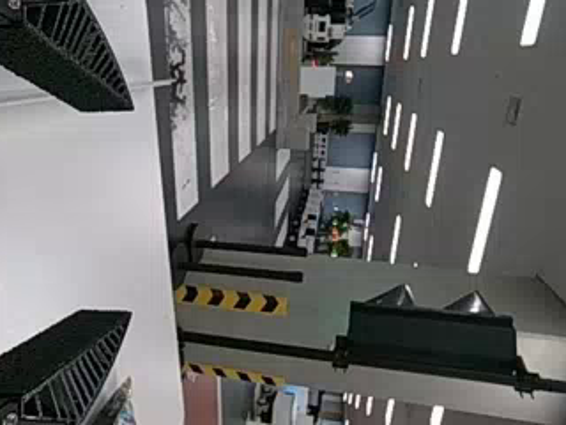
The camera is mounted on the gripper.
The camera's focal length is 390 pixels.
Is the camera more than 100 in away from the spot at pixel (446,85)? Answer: yes
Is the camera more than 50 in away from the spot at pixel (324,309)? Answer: yes
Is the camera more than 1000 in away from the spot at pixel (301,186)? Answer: no
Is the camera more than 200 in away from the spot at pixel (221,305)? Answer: no
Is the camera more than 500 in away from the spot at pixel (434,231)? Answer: no
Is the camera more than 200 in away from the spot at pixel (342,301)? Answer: no
